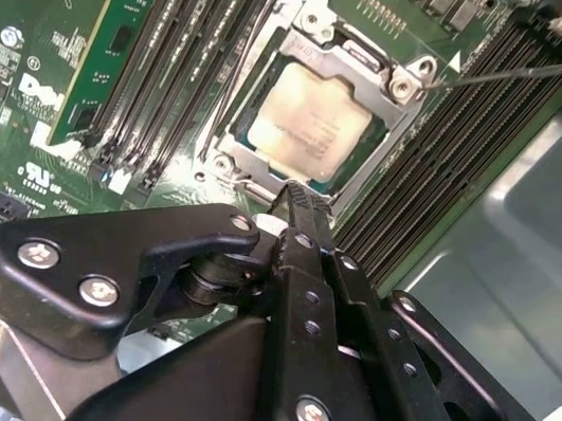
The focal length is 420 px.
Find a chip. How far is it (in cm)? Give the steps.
Location: (308, 127)
Opposite edges: (280, 172), (337, 78)
Size in pixels = √((337 − 280)² + (172 − 78)²) = 110 px
True size ≈ 4.6 cm
Depth = focal length × true size ÷ size in pixels = 420 × 4.6 ÷ 110 = 17.6 cm
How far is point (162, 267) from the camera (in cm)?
9.2
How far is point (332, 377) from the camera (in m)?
0.072
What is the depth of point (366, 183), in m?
0.199
